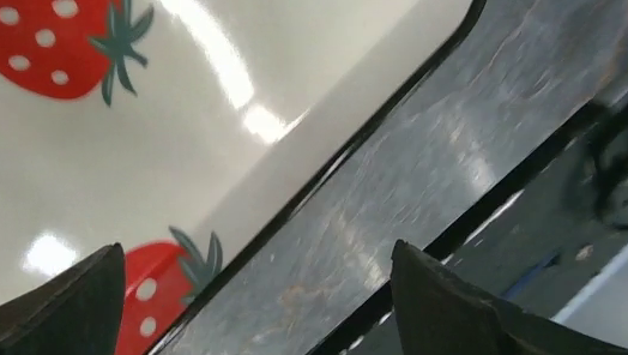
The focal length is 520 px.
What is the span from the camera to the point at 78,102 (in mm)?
175

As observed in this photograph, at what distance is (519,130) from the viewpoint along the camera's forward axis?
295mm

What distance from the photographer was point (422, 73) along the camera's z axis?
0.227 metres

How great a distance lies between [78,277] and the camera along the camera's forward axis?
4.25 inches

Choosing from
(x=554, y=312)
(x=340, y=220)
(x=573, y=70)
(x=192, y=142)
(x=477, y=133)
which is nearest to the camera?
(x=192, y=142)

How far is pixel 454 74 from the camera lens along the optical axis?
260mm

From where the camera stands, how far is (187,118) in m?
0.197

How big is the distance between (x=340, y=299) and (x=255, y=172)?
9.3 cm

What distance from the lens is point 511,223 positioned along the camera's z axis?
0.315m

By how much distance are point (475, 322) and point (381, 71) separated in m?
0.153

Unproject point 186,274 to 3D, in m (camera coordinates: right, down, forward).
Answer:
(-0.054, 0.041, 0.213)

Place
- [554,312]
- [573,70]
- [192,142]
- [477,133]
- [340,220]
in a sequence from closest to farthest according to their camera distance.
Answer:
[192,142] → [340,220] → [477,133] → [573,70] → [554,312]

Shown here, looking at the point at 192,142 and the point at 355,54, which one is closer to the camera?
the point at 192,142

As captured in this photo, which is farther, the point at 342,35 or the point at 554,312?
the point at 554,312

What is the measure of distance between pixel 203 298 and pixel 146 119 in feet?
0.255

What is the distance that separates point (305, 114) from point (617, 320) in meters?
0.330

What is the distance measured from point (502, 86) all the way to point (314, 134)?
114mm

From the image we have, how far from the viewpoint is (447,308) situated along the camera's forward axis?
105 mm

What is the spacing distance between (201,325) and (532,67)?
0.214 meters

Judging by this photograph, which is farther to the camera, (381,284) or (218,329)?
(381,284)

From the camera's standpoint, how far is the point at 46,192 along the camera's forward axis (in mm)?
179

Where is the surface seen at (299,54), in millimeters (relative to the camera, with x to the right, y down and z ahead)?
(-7, -50, 212)

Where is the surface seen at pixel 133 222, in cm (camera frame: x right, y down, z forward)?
(-7.1, 1.8, 19.9)
